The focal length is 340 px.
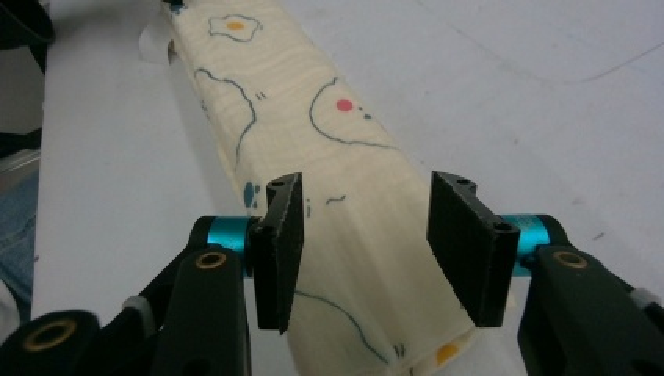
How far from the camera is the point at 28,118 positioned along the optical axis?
4.461ft

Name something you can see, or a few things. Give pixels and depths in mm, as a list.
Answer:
- cloth (313,132): 135 mm

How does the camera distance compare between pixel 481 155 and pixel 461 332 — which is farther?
pixel 481 155

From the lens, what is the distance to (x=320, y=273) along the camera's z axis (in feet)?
0.314

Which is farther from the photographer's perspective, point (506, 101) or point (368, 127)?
point (506, 101)

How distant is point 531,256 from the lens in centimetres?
7.0

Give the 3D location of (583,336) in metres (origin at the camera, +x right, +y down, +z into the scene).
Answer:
(0.036, 0.021, 0.048)

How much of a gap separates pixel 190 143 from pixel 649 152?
21.1 centimetres

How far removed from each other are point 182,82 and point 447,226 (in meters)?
0.206

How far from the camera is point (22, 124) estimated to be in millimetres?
1348

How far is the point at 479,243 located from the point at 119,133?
8.70 inches

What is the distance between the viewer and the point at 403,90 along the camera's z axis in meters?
0.176

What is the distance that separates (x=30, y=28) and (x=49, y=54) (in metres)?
0.023

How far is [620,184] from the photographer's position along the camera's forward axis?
0.414 ft

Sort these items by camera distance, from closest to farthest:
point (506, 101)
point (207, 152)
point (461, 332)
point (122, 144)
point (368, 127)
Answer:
point (461, 332) < point (368, 127) < point (506, 101) < point (207, 152) < point (122, 144)

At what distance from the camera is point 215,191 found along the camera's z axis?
0.553ft

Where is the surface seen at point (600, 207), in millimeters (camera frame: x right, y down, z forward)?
(98, 7, 123)

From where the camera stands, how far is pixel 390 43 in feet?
0.651
